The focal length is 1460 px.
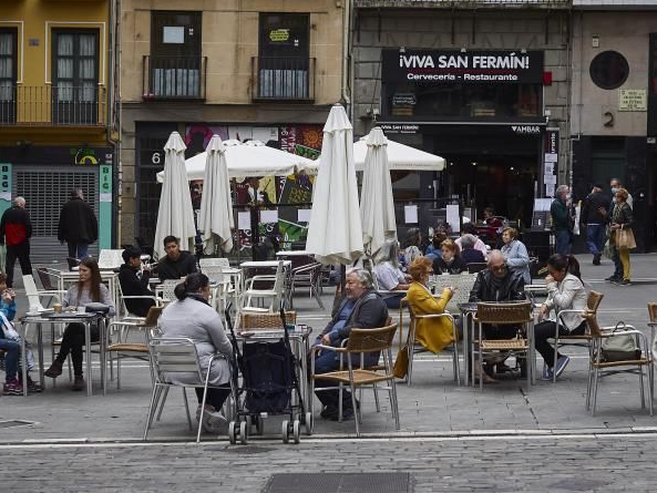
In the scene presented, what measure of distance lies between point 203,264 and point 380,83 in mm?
17412

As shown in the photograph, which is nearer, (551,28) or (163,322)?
(163,322)

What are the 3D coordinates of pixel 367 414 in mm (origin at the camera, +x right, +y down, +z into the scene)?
(348, 1513, 13063)

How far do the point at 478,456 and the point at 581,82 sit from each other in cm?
2803

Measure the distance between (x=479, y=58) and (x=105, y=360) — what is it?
24.2 meters

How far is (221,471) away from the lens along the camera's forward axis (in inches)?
406

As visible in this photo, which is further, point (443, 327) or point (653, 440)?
point (443, 327)

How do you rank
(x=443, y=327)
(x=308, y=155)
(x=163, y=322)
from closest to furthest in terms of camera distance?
(x=163, y=322), (x=443, y=327), (x=308, y=155)

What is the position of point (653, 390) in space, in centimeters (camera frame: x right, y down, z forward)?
(286, 127, 1269)

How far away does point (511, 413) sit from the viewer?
42.0 feet

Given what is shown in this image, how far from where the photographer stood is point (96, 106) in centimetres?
3832

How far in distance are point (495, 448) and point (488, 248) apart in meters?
15.6

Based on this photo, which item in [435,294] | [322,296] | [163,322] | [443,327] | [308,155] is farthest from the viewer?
[308,155]

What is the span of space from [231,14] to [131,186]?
5.20 metres

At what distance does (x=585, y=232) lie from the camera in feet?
112

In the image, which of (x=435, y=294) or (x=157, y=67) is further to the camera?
(x=157, y=67)

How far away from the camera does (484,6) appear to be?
37428mm

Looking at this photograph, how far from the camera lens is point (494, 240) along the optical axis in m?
31.6

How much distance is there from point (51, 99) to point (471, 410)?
27.4 meters

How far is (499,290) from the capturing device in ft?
49.8

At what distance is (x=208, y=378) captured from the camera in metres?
12.0

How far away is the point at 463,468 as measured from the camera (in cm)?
1015

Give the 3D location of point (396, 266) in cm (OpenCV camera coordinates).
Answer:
(104, 31, 2232)
